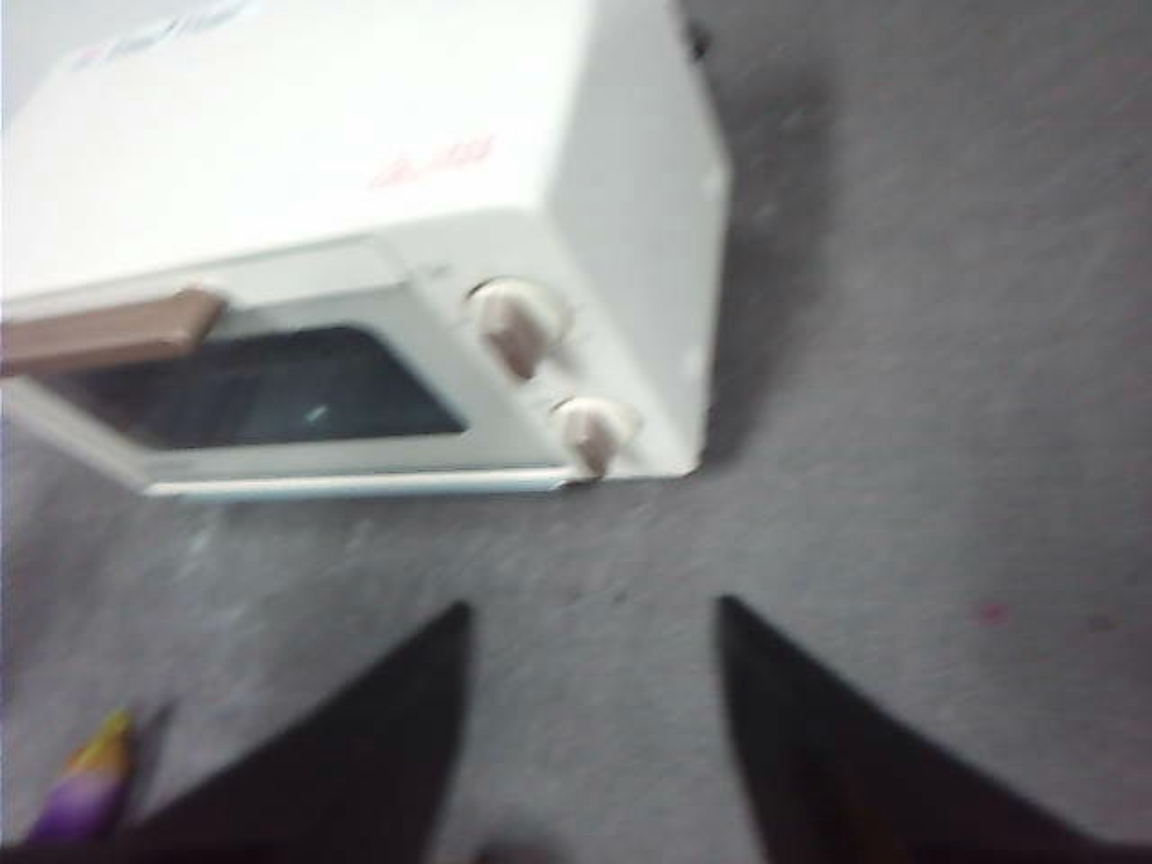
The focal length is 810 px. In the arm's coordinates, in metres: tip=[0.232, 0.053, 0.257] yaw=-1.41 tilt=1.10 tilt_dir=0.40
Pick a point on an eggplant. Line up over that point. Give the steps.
Eggplant: pixel (90, 785)
Where the gripper would land: below the image
Offset right in the image ≈ -0.366 m
Offset up in the image ≈ 0.062 m
Image right, in the arm's axes = (cos(yaw), sin(yaw)) = (cos(-1.41), sin(-1.41)) = (0.160, -0.987)
Image up, in the arm's axes = (-sin(yaw), cos(yaw)) = (0.987, 0.160)
Move = offset right * image right + offset up * image up = -0.366 * (0.160, -0.987) + 0.062 * (0.987, 0.160) = (0.003, 0.371) m
New position = tip + move = (0.232, 0.053) + (0.003, 0.371) = (0.235, 0.424) m
Length of the move = sqrt(0.003^2 + 0.371^2) = 0.371 m
Lined up before the move (within 0.02 m)? 0.371 >= 0.02, so no
